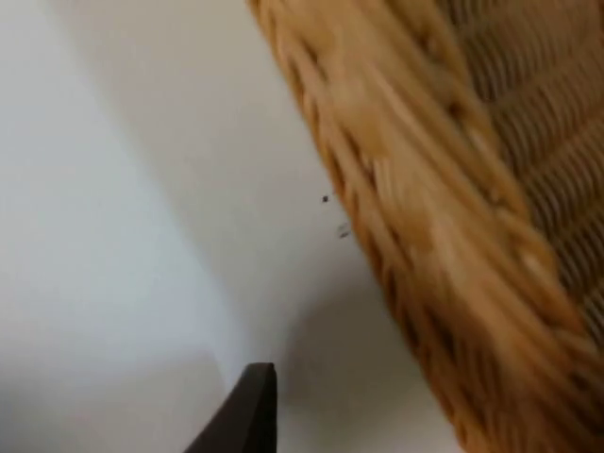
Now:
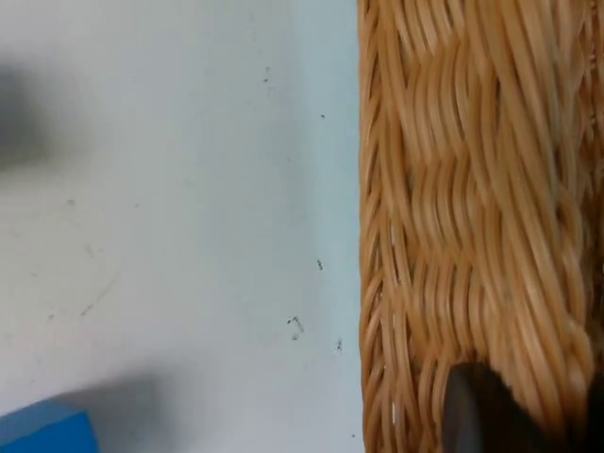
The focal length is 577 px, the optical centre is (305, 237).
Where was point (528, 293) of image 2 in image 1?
moved
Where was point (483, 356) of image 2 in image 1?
moved
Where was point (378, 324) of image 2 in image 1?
moved
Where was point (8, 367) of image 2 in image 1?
out of view
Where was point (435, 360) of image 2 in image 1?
moved
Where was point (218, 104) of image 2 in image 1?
out of view
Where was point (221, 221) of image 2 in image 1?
out of view
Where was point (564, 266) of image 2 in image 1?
moved
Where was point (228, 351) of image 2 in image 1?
[222, 273]
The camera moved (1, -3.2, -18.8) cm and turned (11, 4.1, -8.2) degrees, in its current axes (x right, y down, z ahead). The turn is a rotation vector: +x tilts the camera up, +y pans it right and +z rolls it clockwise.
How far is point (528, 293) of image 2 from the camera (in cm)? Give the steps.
Match in image 1: it moved, so can't triangulate
Estimated depth ≈ 10.8 cm
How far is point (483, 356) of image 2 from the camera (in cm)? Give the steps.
Match in image 1: it moved, so can't triangulate
Estimated depth ≈ 11.4 cm
